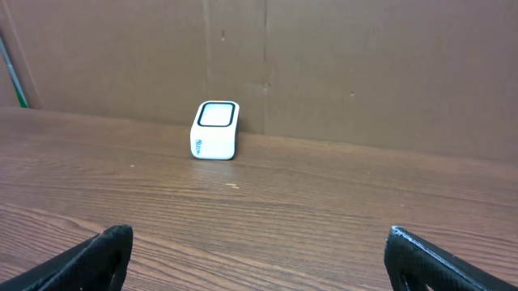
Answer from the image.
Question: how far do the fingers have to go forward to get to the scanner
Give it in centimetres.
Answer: About 41 cm

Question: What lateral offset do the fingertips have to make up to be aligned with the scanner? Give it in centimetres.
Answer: Left by 8 cm

